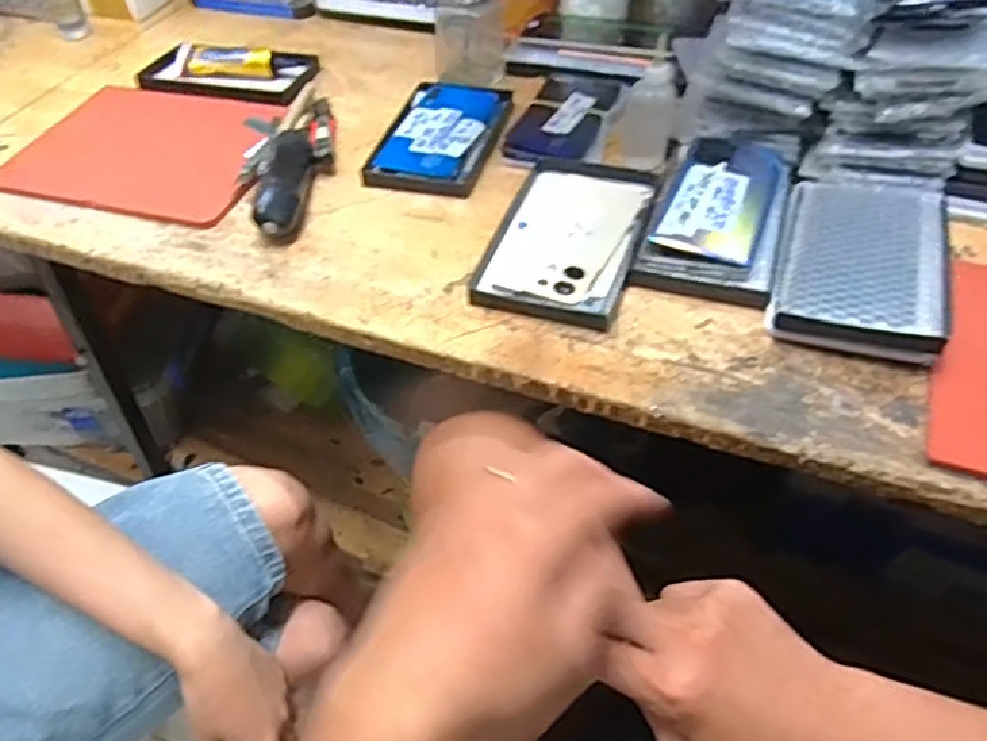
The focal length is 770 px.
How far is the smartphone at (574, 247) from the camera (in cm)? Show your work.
Edges: (589, 164), (537, 317)
Physical size across the view ~ 12.8 cm
Size in pixels = sqrt((589 - 537)**2 + (317 - 164)**2) = 162 px
Depth = focal length * physical size / size in pixels = 770 * 12.8 / 162 = 60.8 cm
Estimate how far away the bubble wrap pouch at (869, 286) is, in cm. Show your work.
Edges: (772, 280), (950, 280)
Physical size across the view ~ 12.6 cm
Size in pixels = 950 - 772 = 178 px
Depth = focal length * physical size / size in pixels = 770 * 12.6 / 178 = 54.5 cm
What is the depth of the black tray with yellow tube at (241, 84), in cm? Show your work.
Edges: (151, 62), (309, 82)
Physical size across the view ~ 16.9 cm
Size in pixels = sqrt((309 - 151)**2 + (82 - 62)**2) = 159 px
Depth = focal length * physical size / size in pixels = 770 * 16.9 / 159 = 81.8 cm
